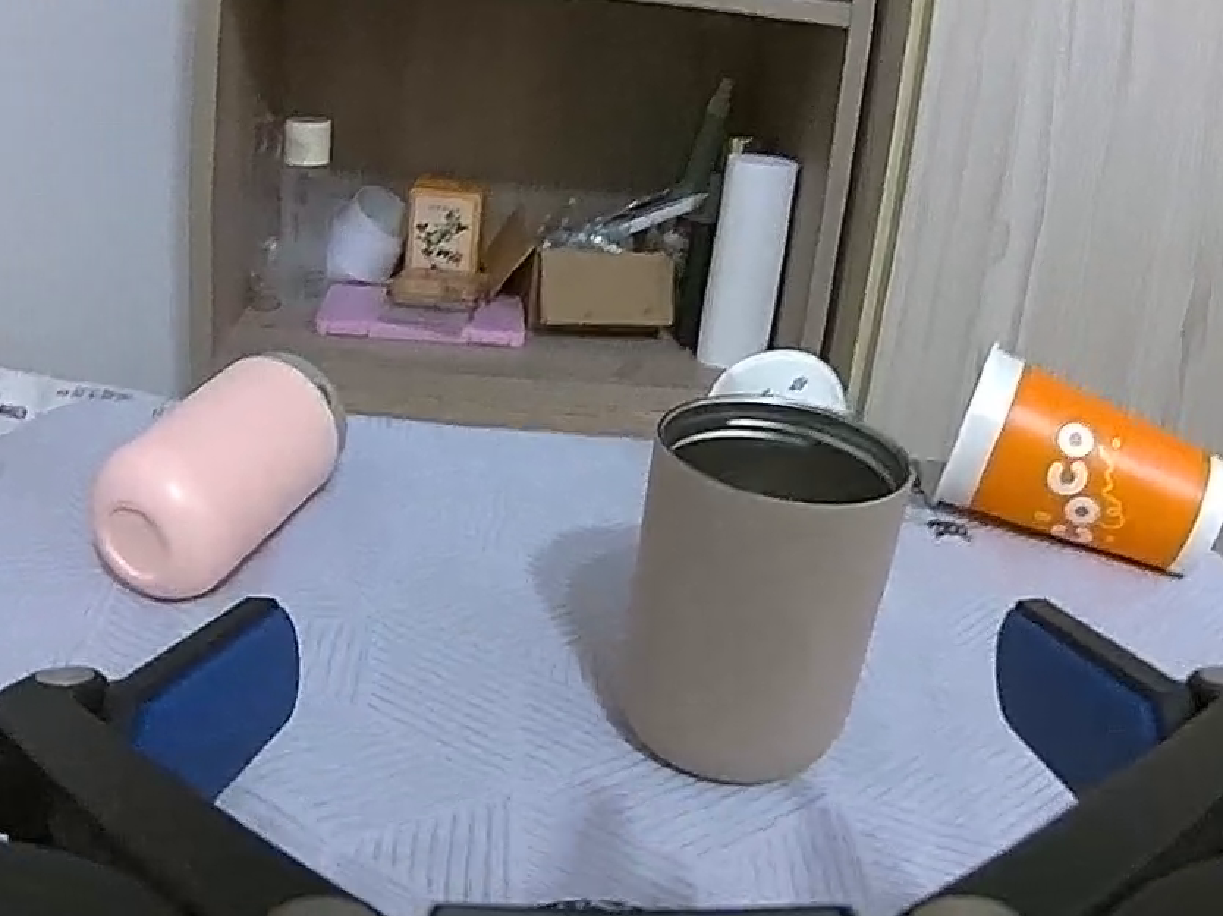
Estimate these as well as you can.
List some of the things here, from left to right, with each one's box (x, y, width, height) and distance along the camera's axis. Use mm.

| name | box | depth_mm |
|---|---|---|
| pink cup | [91, 355, 254, 246] | 352 |
| wooden shelf | [216, 309, 500, 128] | 869 |
| small cardboard box | [403, 177, 84, 100] | 979 |
| small cardboard box | [526, 248, 149, 85] | 932 |
| beige metal tumbler | [619, 397, 293, 386] | 289 |
| white paper roll | [697, 151, 101, 218] | 905 |

